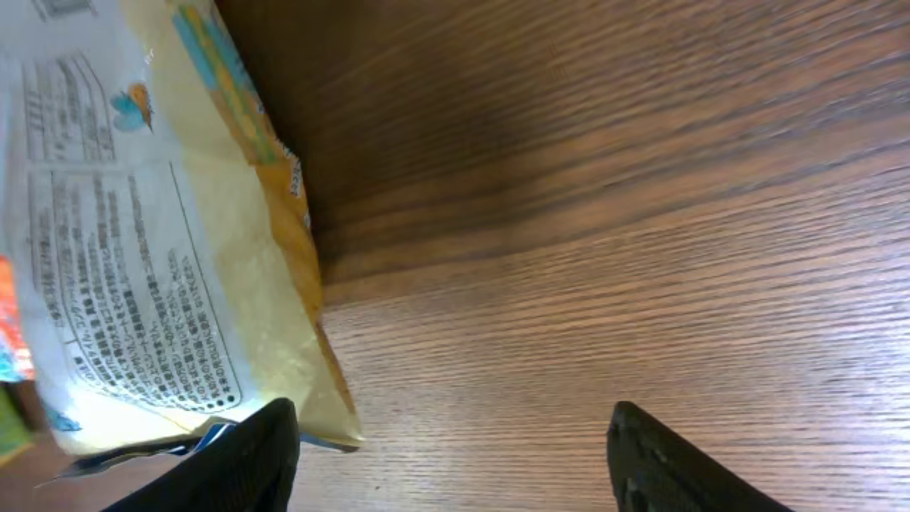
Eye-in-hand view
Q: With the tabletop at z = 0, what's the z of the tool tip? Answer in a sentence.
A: The tips are 0.065m up.
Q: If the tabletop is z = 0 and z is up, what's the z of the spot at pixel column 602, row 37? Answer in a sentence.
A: Its height is 0.000m.
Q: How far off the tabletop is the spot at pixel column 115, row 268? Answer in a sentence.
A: Its height is 0.064m.
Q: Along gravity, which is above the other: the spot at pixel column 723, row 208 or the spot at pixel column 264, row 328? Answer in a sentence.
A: The spot at pixel column 264, row 328 is higher.
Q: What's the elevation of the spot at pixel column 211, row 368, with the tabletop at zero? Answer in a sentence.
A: It's 0.061m up.
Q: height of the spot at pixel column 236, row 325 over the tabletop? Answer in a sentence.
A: It's 0.054m up.
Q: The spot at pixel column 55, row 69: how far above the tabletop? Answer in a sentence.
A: Its height is 0.050m.
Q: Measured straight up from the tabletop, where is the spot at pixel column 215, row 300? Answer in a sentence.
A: Its height is 0.054m.
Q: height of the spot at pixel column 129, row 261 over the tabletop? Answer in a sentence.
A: It's 0.062m up.
